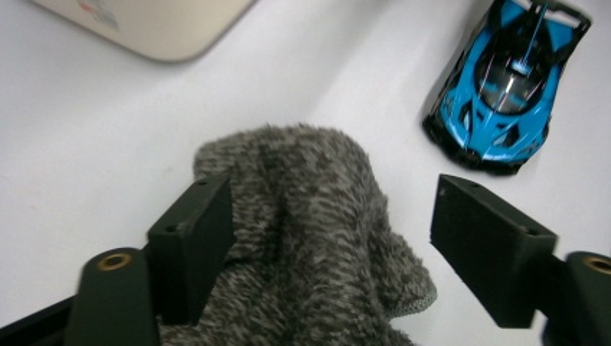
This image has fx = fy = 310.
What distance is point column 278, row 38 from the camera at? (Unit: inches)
9.2 inches
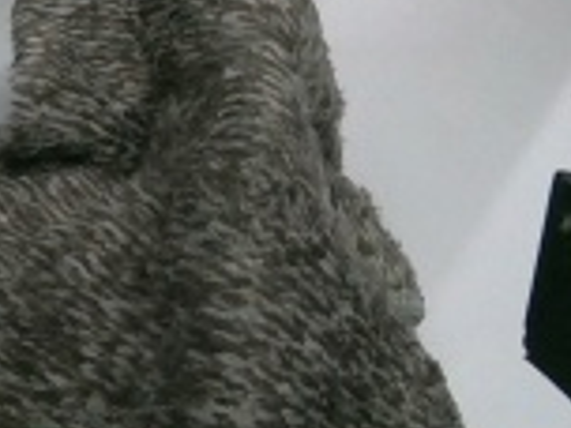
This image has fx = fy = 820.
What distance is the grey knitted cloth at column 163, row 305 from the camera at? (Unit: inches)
5.4 inches
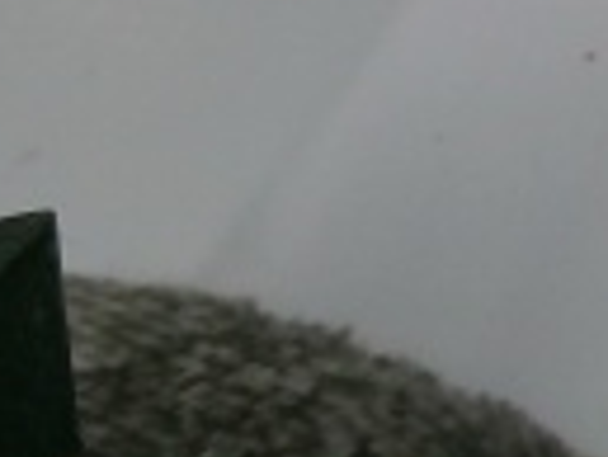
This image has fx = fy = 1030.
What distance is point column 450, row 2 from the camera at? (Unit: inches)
8.2 inches
